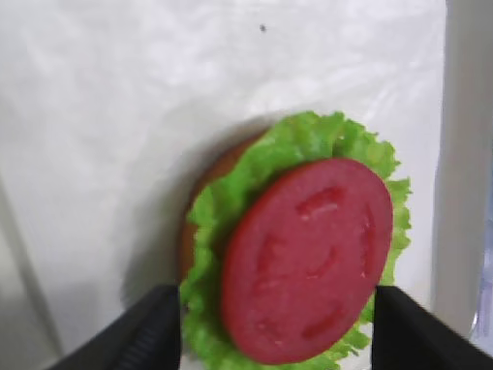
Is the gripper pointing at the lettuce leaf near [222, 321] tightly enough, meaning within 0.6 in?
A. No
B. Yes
A.
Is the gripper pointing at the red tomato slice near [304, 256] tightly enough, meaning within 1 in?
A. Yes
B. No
A.
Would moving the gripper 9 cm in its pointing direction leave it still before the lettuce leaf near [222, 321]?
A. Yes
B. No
B.
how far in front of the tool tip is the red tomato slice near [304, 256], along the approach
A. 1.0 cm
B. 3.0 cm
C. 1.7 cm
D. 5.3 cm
D.
